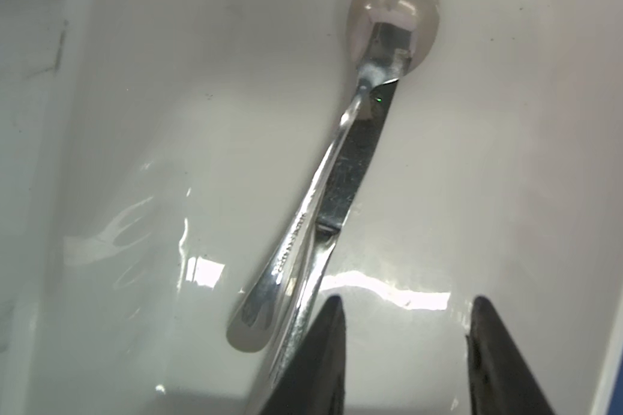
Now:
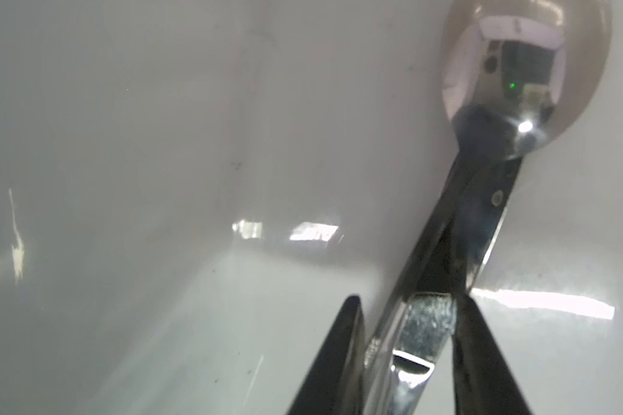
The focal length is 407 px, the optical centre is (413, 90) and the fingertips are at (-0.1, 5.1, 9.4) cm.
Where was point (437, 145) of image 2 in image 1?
[343, 81]
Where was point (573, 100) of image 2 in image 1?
[420, 53]
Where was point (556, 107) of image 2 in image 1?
[412, 58]
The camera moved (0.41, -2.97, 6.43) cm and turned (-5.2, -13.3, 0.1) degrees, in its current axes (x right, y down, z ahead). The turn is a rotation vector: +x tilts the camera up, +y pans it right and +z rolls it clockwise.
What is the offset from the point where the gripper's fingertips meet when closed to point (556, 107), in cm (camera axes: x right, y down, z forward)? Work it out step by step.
In image 1: (412, 58)
Lens distortion: small
Without the rotation = (412, 58) rotated by (5.2, 13.3, -0.1) degrees = (509, 19)
Parallax in y = 19 - 107 = -88 px
Pixels from centre = 19 - 90 = -71 px
Depth = (focal length * move down - pixels from centre * move ahead) / parallax = (407 * (-2.97) - (-71) * 6.43) / (-88) = (-1208.79 - (-456.53)) / (-88) = -752.26 / (-88) = 8.5 cm
Right of the camera = (x - centre x) * depth / focal length = (556 - 413) * 8.5 / 407 = 3.0 cm
Down from the camera = (y - centre y) * depth / focal length = (107 - 90) * 8.5 / 407 = 0.4 cm
Offset = (right, down, depth) - fingertips = (3.0, 0.4, 8.5) - (-0.1, 5.1, 9.4) = (3.1, -4.7, -0.9) cm
If I closed now, would that point be between the fingertips? no
